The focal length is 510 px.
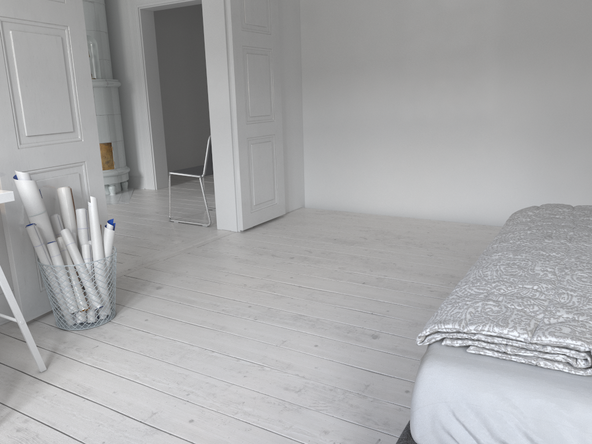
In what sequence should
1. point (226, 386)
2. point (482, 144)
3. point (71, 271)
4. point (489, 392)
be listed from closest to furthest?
point (489, 392), point (226, 386), point (71, 271), point (482, 144)

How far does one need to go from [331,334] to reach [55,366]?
1.22 metres

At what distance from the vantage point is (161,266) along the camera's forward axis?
3.48 m

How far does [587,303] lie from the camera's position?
1.21 meters

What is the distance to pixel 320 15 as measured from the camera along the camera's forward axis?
4703 mm

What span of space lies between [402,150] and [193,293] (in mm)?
2462

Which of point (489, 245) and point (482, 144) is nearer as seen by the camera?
point (489, 245)

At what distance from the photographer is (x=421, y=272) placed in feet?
10.5

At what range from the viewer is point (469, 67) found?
414 centimetres

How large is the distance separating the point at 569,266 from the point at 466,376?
58 cm

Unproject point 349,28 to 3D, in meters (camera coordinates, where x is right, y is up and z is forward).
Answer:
(0.48, 1.72, 4.59)

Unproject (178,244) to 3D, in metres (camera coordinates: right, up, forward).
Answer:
(-0.91, -0.19, 3.97)

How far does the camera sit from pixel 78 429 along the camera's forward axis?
69.7 inches

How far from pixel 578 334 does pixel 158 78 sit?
6.04 m

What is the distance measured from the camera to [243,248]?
3.83 m

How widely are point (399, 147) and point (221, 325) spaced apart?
270 centimetres

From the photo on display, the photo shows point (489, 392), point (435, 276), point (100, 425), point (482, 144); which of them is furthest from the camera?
point (482, 144)

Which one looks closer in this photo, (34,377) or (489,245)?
(489,245)

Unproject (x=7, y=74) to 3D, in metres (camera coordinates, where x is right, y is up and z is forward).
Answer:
(-1.36, 0.69, 2.41)

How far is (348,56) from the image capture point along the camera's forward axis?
4651mm

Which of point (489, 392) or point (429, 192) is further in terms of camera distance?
point (429, 192)

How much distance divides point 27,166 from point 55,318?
2.54 feet

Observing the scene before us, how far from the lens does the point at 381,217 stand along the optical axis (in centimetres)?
467
